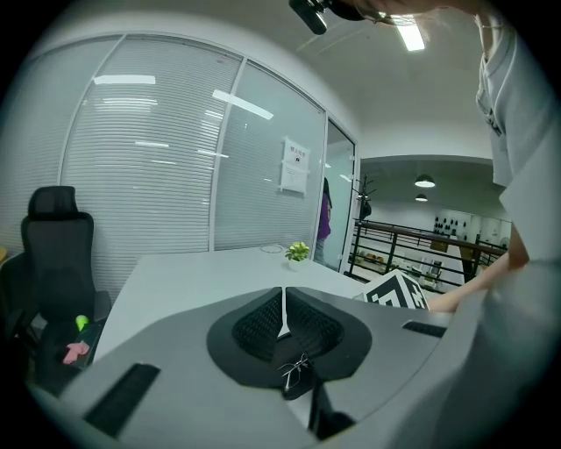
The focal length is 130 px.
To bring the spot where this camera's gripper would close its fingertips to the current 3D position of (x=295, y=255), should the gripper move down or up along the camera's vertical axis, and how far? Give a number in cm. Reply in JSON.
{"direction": "down", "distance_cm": 11.0}

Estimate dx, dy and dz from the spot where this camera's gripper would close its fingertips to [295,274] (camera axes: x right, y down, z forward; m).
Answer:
(0.066, 0.204, 0.540)

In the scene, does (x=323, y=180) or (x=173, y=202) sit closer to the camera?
(x=173, y=202)

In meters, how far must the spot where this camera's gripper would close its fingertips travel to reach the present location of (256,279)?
0.509

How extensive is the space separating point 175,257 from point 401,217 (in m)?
3.841

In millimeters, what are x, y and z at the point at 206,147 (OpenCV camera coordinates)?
(-468, -476, 697)

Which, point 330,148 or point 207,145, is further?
point 330,148

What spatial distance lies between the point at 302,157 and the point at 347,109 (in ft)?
4.854

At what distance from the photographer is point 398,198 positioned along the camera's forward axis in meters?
2.494

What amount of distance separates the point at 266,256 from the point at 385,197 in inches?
132.00

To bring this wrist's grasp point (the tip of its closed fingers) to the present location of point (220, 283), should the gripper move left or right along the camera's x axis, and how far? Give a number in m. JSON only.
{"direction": "left", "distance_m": 0.258}

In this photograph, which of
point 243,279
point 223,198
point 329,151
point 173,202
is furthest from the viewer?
point 329,151

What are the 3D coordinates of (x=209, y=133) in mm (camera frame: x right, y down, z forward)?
(-459, -572, 684)

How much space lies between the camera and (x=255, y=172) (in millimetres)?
929

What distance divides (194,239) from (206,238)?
7.9cm

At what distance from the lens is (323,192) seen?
1.474m

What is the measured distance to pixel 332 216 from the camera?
171.1cm

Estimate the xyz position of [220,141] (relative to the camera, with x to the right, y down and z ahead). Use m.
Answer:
(-0.394, -0.533, 0.733)

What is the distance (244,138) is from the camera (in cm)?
83.1

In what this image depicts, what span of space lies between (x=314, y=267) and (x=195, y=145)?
40.63 inches

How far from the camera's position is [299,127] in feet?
3.578

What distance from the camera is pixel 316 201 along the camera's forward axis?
54.77 inches

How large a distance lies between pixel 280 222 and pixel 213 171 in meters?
0.653

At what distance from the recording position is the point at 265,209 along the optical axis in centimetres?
102.9

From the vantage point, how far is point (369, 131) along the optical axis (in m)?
1.780

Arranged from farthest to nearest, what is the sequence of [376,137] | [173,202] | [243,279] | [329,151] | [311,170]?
[376,137] > [329,151] > [311,170] > [173,202] > [243,279]

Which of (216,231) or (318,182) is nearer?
(216,231)
